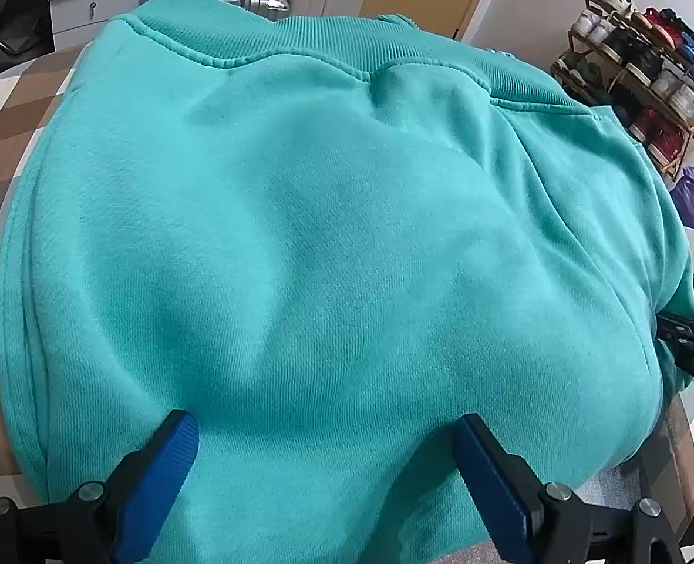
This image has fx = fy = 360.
**Which is nearer in depth, the surface at (394, 361) or the surface at (602, 513)? Reply in plain English.**
The surface at (602, 513), by the look of it.

**Which is nearer in depth, the surface at (356, 266) or the surface at (212, 358)? Reply in plain English.**
The surface at (212, 358), by the look of it.

**Which is nearer in depth, the surface at (384, 374) or the surface at (113, 388)? Reply in plain English.**
The surface at (113, 388), by the look of it.

**I want to know how far the surface at (320, 228) is from the camera. Round it. Reply in plain English.**
Depth: 12 cm.

